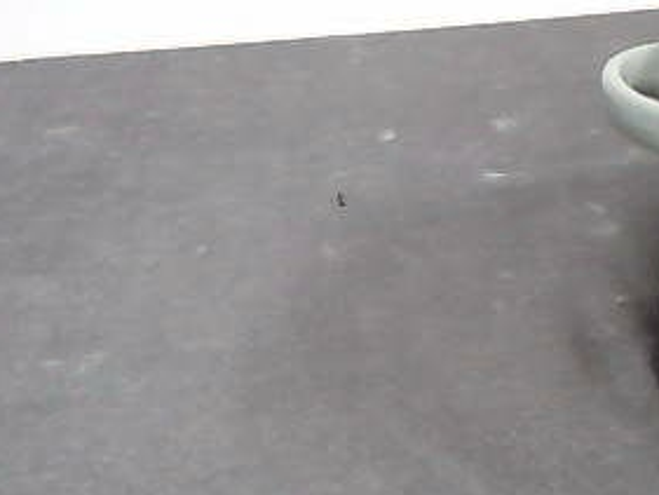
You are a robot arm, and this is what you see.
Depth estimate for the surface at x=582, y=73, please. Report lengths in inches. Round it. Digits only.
26
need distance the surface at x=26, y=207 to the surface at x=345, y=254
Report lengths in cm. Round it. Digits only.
18
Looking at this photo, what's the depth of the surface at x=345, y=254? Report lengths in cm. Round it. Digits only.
47
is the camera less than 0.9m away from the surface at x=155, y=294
Yes
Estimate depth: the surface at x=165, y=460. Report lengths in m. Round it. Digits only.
0.36
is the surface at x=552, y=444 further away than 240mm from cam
Yes
